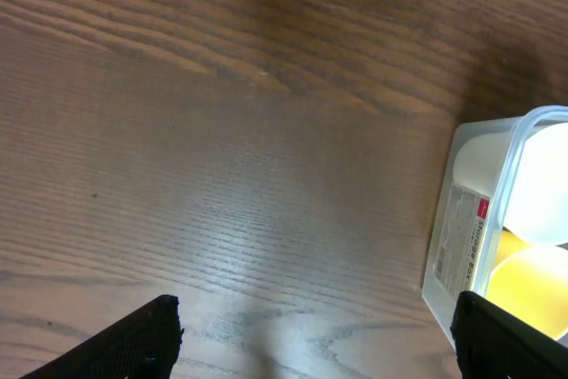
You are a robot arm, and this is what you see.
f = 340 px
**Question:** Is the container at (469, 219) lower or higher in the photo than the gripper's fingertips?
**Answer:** Higher

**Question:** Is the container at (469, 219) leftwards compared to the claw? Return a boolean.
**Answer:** False

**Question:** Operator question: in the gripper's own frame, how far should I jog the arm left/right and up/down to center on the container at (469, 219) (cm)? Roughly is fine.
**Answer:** 11 right, 5 down

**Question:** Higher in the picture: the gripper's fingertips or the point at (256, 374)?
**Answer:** The gripper's fingertips

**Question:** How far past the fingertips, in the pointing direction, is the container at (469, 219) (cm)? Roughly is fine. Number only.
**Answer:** 13

